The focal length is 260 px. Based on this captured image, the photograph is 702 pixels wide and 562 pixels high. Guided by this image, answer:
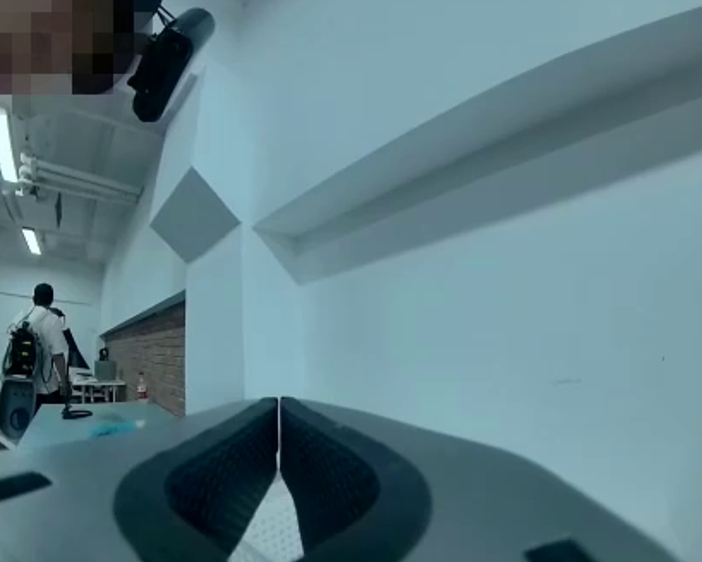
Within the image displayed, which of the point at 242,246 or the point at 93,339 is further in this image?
the point at 93,339

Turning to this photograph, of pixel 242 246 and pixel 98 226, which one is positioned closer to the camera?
pixel 242 246

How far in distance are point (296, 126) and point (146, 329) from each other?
1689 millimetres

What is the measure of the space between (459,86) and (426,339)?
415 millimetres

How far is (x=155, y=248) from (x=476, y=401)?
1530 mm

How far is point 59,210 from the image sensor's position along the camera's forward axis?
1713 millimetres

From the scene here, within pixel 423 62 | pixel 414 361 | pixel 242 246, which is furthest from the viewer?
pixel 242 246

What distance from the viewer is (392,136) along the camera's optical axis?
39.7 centimetres

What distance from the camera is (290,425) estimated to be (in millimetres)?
94

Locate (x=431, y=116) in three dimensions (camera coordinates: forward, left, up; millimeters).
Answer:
(395, -144, 266)

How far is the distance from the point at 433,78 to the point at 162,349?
1608 millimetres

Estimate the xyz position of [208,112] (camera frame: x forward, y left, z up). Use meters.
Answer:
(0.598, 0.390, 0.501)

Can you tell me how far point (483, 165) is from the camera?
449 mm

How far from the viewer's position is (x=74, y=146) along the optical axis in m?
1.339

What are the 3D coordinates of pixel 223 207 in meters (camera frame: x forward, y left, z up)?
(0.581, 0.311, 0.189)

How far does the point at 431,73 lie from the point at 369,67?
0.445ft

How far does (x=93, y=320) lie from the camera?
9.598ft

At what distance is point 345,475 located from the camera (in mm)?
70

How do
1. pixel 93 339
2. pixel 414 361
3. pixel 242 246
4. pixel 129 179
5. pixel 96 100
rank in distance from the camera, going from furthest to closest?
pixel 93 339, pixel 129 179, pixel 96 100, pixel 242 246, pixel 414 361

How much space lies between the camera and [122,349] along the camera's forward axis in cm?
183.3

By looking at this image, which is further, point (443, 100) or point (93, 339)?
point (93, 339)

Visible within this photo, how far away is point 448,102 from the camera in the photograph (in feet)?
1.214

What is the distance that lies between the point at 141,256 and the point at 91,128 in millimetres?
1368
